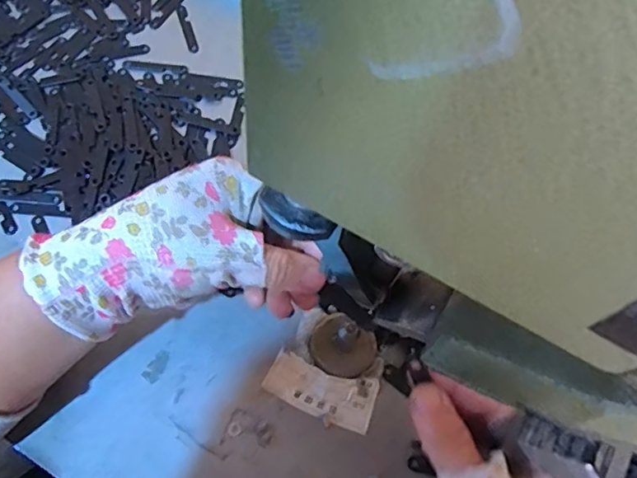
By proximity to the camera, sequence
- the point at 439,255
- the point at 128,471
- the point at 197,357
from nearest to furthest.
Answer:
1. the point at 439,255
2. the point at 128,471
3. the point at 197,357

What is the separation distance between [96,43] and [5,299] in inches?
10.58

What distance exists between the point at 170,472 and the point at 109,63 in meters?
0.310

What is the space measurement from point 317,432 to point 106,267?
0.163 meters

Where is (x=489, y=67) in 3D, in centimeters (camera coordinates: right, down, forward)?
(2.2, -2.2, 7.2)

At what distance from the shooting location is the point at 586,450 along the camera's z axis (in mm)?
139

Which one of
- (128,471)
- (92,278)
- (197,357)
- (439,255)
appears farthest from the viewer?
(197,357)

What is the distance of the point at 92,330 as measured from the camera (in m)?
0.266

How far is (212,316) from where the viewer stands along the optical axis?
1.149 ft

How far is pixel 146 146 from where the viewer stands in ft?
1.290

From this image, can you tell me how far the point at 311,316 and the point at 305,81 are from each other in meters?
0.271

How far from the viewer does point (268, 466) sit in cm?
31.5

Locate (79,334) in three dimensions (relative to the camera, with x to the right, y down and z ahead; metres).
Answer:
(-0.119, 0.048, 0.262)

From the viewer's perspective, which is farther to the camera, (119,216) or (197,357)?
(197,357)

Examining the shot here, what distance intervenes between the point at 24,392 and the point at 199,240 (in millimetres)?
125

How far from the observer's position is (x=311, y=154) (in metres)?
0.114

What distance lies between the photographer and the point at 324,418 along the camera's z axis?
1.080ft

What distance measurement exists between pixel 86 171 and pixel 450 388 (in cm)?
28.4

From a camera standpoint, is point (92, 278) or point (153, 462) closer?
point (92, 278)

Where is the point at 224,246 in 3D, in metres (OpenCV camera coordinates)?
(-0.045, 0.004, 0.253)

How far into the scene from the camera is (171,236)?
246 mm

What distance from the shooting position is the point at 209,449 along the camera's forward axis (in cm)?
31.6

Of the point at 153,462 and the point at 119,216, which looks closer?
the point at 119,216
